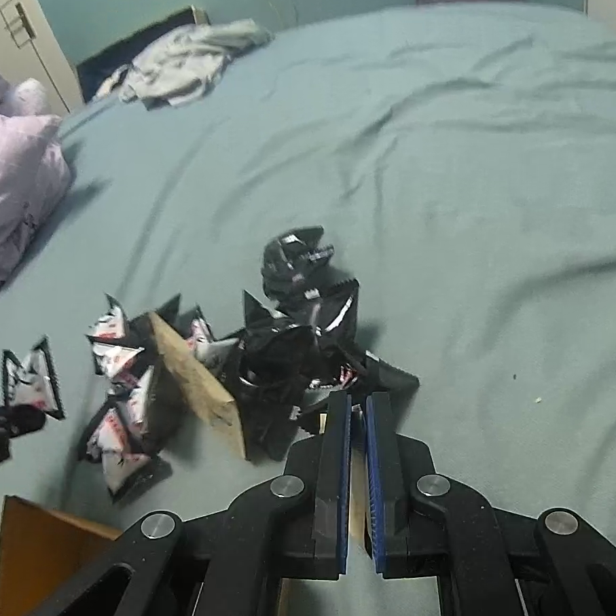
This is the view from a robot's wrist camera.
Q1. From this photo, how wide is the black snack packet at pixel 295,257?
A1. Approximately 0.051 metres.

